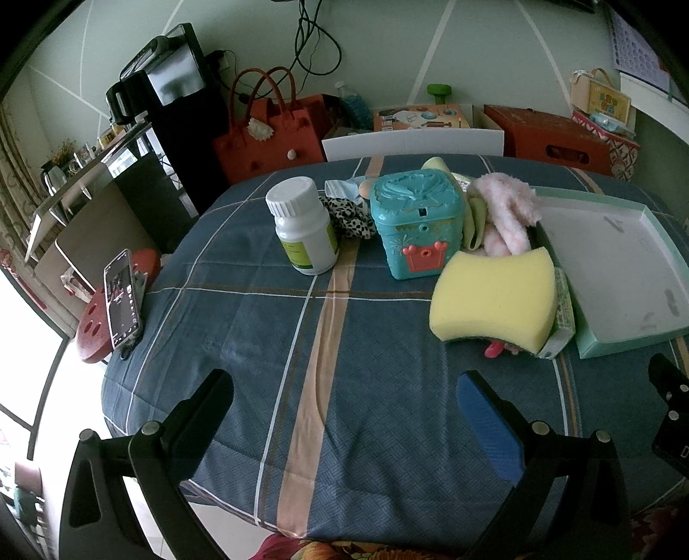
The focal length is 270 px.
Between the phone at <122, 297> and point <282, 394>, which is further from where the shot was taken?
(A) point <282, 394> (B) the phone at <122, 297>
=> B
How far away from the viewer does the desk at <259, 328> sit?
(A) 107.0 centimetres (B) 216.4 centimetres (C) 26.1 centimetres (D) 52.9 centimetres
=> C
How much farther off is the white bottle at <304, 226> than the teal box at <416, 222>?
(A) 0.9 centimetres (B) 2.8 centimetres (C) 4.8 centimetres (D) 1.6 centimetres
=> C
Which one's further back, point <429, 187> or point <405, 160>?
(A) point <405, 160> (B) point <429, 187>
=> A
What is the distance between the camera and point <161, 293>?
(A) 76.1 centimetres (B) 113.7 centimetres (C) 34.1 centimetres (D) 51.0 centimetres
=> C
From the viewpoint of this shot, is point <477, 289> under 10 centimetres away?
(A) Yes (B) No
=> B
